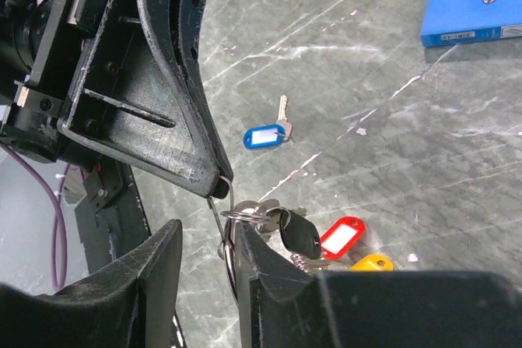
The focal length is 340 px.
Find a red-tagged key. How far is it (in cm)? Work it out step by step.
Location: (345, 233)
Endpoints: (323, 255), (359, 219)
Apparent span = sqrt((359 - 323)^2 + (255 - 219)^2) = 51 px
True span: about 4.1 cm
Distance from the camera = focal length * true span / apparent span = 340 * 4.1 / 51 = 27.3 cm
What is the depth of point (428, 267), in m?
0.235
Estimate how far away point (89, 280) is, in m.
0.084
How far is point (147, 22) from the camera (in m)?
0.149
